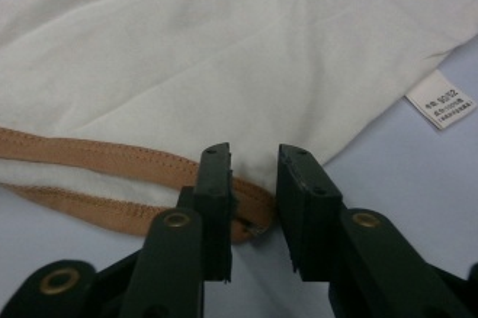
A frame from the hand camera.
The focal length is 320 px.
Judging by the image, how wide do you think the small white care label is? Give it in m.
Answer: That'd be about 0.023 m.
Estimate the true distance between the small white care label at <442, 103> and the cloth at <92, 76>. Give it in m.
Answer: Estimated: 0.163 m.
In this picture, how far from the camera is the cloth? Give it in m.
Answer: It's roughly 0.151 m from the lens.
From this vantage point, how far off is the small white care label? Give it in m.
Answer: It's about 0.142 m away.
